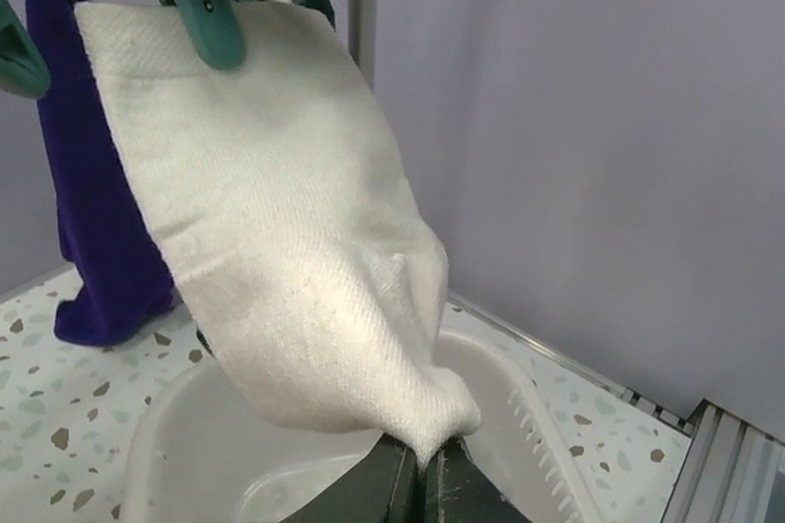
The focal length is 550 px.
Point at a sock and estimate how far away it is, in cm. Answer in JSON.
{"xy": [263, 166], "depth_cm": 14.4}
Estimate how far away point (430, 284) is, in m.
0.15
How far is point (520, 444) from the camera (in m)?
0.44
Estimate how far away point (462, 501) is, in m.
0.09
